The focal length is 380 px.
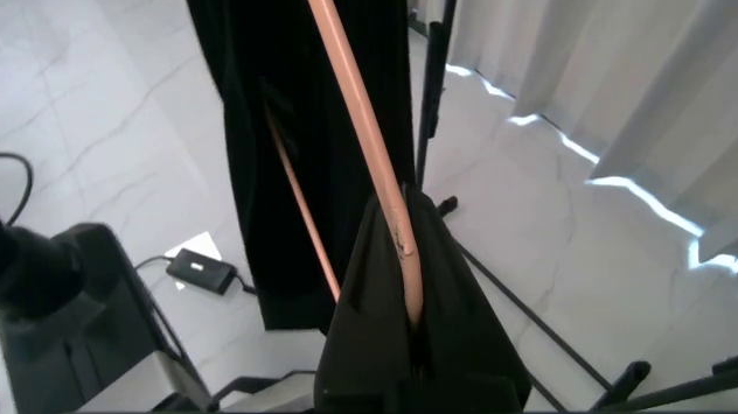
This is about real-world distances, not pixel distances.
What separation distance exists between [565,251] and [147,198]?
1488 millimetres

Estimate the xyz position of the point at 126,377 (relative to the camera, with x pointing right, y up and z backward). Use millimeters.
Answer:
(-242, -171, -371)

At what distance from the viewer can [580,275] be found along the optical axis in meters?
1.189

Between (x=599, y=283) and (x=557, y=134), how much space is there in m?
0.636

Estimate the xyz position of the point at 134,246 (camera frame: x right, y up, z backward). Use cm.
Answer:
(-80.7, -13.7, -128.5)

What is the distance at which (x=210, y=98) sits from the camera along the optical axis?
5.547 feet

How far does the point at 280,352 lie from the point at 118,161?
3.447ft

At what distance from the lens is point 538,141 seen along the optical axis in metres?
1.504

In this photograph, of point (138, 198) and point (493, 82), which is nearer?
point (138, 198)

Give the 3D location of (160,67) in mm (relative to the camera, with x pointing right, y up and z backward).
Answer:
(-1020, 686, -1826)

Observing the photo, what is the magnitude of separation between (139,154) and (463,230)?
1305 mm

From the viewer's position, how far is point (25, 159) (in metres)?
1.523

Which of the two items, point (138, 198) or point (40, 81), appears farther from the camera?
point (40, 81)

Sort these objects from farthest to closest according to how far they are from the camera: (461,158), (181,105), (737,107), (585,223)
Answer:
(181,105), (461,158), (585,223), (737,107)

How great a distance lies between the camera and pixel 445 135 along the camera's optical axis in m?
1.544

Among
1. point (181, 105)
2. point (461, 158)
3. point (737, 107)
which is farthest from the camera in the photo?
point (181, 105)

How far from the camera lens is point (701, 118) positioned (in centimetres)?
108.8

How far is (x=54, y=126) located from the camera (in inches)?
63.83

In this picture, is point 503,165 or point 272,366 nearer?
point 272,366

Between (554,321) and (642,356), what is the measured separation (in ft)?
0.797

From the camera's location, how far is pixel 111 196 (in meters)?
1.404

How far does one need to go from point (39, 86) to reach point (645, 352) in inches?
104.82

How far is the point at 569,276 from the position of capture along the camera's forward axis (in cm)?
118.8
